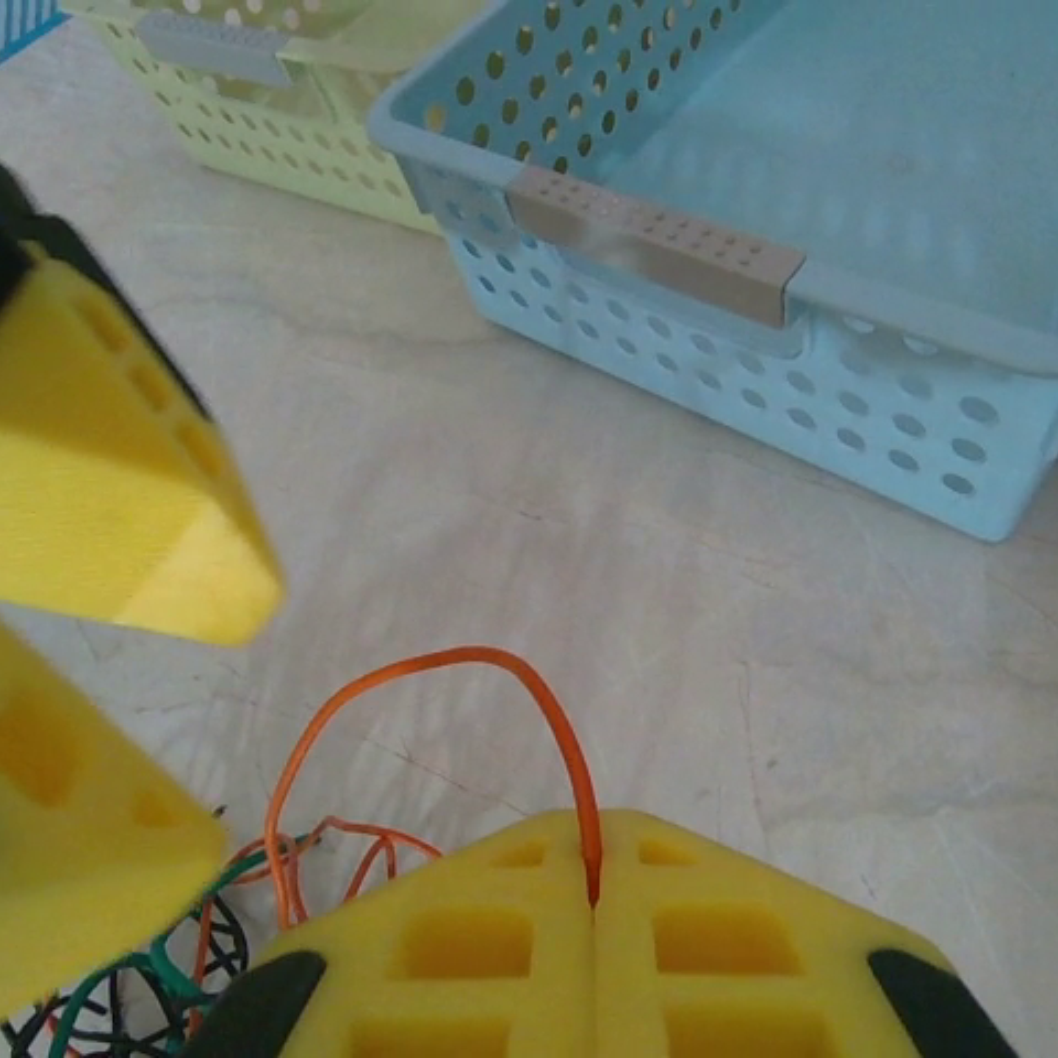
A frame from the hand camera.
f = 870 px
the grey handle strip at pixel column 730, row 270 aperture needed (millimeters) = 16
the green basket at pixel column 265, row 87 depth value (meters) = 0.313
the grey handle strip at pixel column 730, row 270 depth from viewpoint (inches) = 7.3
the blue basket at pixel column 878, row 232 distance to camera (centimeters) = 29.5
